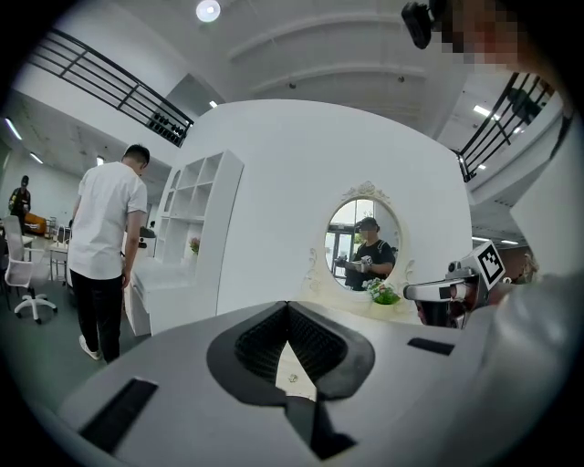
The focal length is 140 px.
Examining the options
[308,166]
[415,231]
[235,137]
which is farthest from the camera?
[235,137]

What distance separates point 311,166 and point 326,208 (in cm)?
36.5

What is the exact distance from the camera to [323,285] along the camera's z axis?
79.8cm

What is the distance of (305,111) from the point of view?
1132mm

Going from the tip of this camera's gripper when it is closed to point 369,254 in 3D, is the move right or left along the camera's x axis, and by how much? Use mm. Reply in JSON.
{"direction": "right", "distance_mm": 470}

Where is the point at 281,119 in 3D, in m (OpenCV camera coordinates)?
(-0.099, -1.224, 1.227)

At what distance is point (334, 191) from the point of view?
88.4 centimetres

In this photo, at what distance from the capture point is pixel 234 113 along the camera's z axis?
1.651m

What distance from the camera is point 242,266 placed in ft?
3.508

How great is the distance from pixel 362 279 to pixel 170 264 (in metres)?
1.861

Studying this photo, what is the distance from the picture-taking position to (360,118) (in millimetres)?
901

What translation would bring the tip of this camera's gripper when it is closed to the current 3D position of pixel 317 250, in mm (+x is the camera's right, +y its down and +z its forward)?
(155, 49, 729)

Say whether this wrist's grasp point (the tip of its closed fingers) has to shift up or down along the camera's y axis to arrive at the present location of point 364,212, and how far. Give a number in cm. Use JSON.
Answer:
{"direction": "up", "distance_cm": 18.6}

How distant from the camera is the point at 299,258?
91.2 centimetres

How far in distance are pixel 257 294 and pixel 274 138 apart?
4.700ft

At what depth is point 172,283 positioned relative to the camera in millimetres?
807

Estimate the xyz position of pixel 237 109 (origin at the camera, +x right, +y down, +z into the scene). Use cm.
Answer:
(-83.1, -195.0, 164.4)

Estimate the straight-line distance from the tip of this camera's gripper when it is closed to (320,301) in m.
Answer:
0.786

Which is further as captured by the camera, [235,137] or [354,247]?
[235,137]

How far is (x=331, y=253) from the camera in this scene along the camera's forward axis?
0.836 m

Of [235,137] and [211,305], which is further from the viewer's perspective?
[235,137]

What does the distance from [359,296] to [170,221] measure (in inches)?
73.03

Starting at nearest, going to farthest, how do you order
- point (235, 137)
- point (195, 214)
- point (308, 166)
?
1. point (308, 166)
2. point (195, 214)
3. point (235, 137)

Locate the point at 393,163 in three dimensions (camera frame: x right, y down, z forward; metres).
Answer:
(0.708, -0.483, 0.756)

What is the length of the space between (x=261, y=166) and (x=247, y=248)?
758mm

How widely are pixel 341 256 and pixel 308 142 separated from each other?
0.951 meters

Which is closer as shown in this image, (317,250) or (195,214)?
(317,250)
